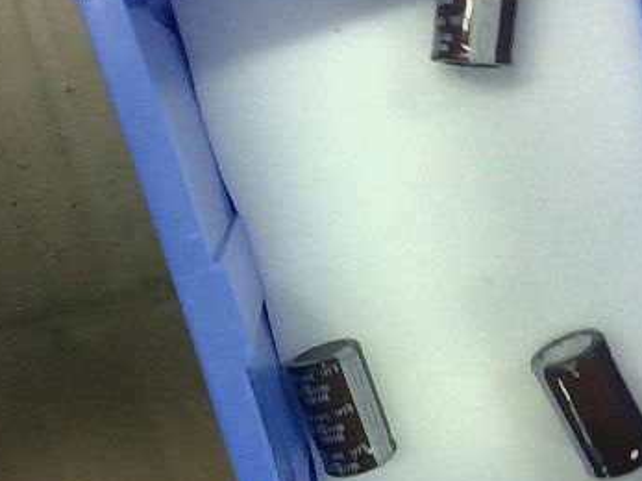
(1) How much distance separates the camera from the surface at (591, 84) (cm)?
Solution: 34.1 cm
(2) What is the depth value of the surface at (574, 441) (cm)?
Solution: 34.3 cm
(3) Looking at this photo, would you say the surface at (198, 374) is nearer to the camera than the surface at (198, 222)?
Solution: no
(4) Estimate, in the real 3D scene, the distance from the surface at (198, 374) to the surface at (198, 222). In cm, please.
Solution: 14.3 cm
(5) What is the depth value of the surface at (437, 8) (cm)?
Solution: 32.0 cm
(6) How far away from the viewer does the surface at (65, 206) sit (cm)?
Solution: 34.9 cm
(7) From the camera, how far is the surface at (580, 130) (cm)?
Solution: 34.5 cm
